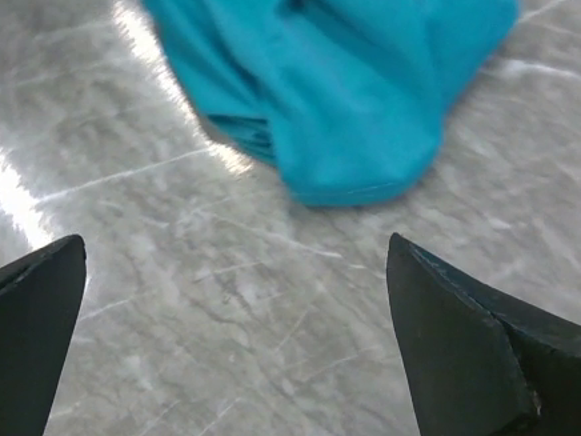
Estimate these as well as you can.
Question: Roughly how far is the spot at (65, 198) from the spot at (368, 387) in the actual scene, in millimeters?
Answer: About 214 millimeters, straight-line.

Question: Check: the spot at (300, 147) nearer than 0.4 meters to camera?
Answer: yes

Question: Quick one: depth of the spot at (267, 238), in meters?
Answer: About 0.320 meters.

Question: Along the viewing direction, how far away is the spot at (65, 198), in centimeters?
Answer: Somewhere near 31.4 centimeters.

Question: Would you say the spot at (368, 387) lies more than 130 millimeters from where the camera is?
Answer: yes

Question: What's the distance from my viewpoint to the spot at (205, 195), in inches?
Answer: The camera is 12.6 inches from the spot at (205, 195).

